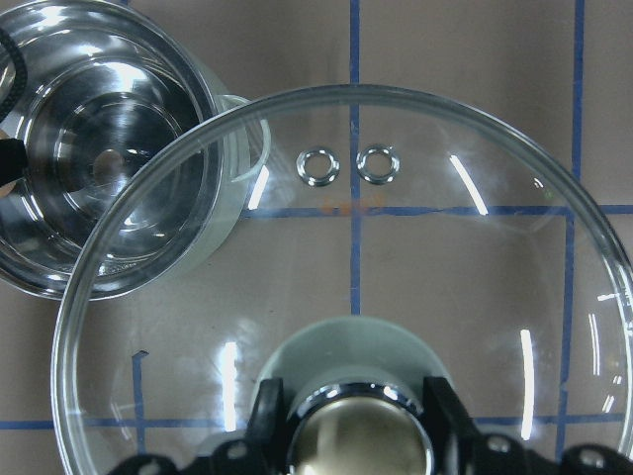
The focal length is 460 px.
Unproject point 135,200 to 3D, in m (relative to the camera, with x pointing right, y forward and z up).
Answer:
(-0.076, 0.187, 0.014)

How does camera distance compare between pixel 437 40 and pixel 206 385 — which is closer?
pixel 437 40

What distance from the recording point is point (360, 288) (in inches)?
19.71

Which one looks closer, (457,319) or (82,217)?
(82,217)

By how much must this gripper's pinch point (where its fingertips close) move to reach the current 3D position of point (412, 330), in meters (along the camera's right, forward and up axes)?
(0.089, 0.345, -0.046)

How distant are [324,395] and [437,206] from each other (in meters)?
0.393

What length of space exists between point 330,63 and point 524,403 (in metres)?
0.427

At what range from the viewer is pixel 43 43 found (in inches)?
15.04

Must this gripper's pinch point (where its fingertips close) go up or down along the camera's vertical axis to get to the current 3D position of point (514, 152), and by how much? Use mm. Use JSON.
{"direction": "up", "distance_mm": 94}

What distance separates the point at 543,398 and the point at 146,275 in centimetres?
43.9

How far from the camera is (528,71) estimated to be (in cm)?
47.9

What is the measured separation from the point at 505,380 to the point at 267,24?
0.464m

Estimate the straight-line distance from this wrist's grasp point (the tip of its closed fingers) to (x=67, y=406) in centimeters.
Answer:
12.1

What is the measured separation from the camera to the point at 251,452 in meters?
0.110

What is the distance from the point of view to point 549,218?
49.2 cm

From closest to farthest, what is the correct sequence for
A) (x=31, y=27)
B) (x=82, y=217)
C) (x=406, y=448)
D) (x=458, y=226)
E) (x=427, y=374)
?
(x=406, y=448) < (x=427, y=374) < (x=31, y=27) < (x=82, y=217) < (x=458, y=226)

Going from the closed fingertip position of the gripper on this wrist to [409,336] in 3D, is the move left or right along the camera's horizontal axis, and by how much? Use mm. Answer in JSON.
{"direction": "right", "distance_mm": 19}

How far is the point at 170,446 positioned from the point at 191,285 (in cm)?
18.1

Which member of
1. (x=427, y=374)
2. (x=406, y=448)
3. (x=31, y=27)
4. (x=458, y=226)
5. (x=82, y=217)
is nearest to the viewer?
(x=406, y=448)

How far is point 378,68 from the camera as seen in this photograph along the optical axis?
480 millimetres

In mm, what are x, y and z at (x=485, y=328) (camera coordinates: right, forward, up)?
(179, 504, -103)

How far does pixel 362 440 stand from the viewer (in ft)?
0.409

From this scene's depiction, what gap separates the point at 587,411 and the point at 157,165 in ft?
1.759

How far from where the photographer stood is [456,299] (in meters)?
0.501

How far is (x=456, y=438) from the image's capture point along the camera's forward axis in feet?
0.388

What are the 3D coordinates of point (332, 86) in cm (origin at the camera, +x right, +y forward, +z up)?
(0.4, 19.0, 6.1)
